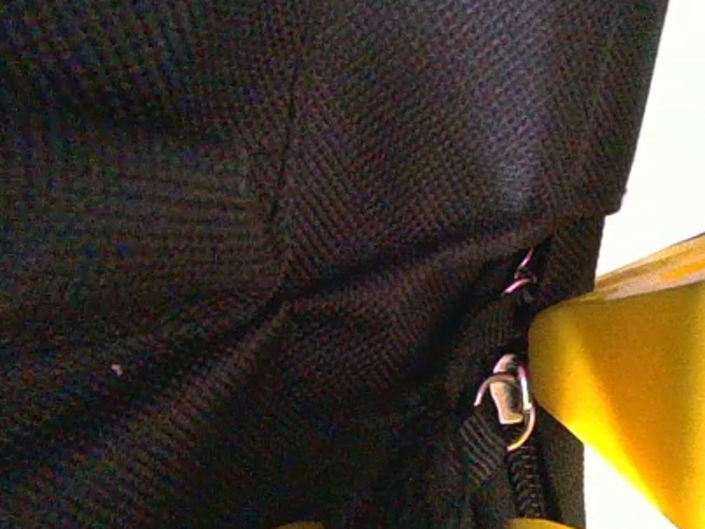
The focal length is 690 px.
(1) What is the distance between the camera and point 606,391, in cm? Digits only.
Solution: 9
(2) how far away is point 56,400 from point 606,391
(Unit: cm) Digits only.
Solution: 6
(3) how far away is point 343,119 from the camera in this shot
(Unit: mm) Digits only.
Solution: 87
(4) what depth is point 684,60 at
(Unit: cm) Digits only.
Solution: 17
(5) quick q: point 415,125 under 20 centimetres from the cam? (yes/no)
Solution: Yes.
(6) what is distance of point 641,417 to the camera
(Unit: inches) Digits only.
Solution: 3
